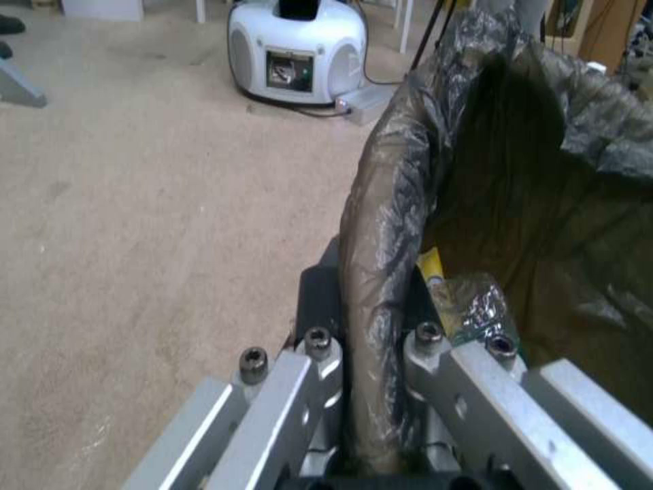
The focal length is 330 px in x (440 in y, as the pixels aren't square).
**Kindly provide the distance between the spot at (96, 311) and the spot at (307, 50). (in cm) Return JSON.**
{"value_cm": 81.0}

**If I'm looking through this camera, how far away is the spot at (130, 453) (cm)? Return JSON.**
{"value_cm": 43.1}

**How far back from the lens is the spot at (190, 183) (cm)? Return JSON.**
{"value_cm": 82.6}

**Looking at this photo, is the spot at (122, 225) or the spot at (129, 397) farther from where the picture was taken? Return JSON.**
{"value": "spot at (122, 225)"}

